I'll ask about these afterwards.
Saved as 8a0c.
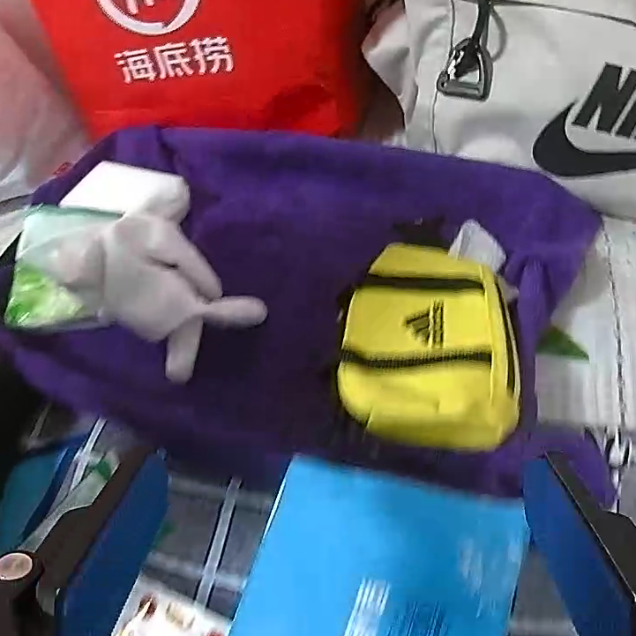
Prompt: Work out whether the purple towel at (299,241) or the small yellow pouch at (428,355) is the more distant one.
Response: purple towel

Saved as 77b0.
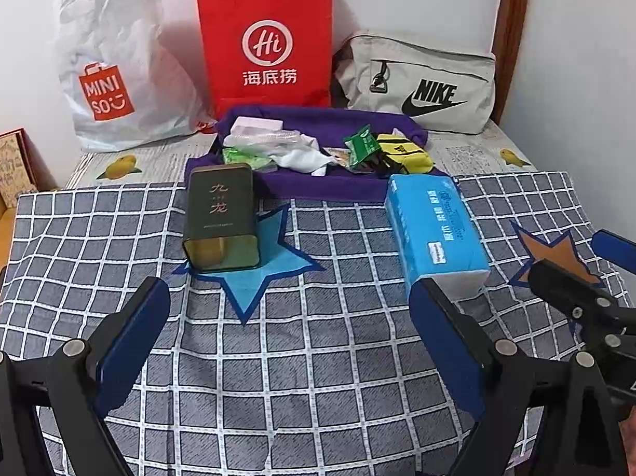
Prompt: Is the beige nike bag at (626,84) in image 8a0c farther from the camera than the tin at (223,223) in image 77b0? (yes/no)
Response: no

